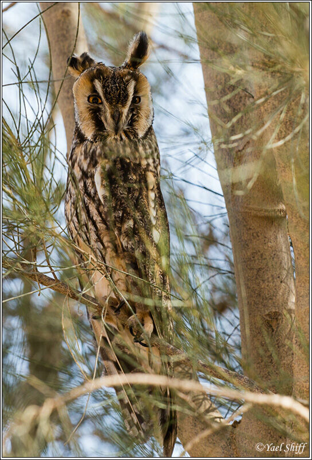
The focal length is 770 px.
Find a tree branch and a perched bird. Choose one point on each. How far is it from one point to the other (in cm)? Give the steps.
Tree branch: pixel (154, 341), depth ≈ 67.1 cm
Perched bird: pixel (123, 230), depth ≈ 74.9 cm
Gap across the image ≈ 10.2 cm
Depth gap = 74.9 - 67.1 = 7.8 cm
Distance = √(gap across the image² + depth gap²) = √(10.2² + 7.8²) = 12.8 cm
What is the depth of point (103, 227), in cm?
75.7
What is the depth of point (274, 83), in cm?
60.6
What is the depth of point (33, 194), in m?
0.597
